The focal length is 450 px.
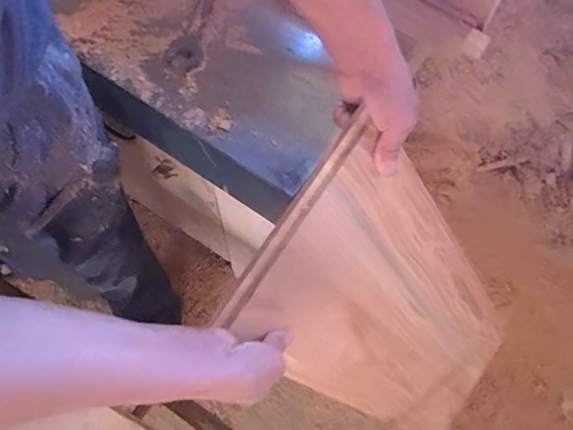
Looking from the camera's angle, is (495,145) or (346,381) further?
(495,145)

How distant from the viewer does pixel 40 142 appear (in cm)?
44.9

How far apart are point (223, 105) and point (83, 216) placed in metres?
0.23

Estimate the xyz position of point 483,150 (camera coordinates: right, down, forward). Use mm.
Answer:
(641, -207, 1473)

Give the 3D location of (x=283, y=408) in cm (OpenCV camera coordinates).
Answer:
(-0.8, 50.7, 113.9)

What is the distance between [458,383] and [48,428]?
716mm

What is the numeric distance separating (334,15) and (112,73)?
1.027ft

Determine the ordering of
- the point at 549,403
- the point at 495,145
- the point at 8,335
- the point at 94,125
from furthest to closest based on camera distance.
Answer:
the point at 495,145
the point at 549,403
the point at 94,125
the point at 8,335

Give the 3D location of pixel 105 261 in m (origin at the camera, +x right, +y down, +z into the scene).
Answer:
(-0.288, 0.075, 0.712)

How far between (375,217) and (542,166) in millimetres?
1185

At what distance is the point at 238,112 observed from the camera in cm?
56.5

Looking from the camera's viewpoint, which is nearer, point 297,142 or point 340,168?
point 340,168

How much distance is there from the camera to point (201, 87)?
0.58 m

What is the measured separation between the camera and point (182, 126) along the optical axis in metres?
0.55

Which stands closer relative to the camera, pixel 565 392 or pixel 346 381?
pixel 346 381

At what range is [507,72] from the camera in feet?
4.69

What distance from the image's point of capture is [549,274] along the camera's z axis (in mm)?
1327

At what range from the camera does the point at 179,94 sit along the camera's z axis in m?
0.57

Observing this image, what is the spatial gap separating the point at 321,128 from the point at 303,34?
6.00 inches

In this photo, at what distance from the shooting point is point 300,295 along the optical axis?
1.557 feet

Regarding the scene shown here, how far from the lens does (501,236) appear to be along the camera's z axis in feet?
4.50

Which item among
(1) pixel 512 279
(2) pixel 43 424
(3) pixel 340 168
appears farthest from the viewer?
(1) pixel 512 279

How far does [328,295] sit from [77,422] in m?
0.45
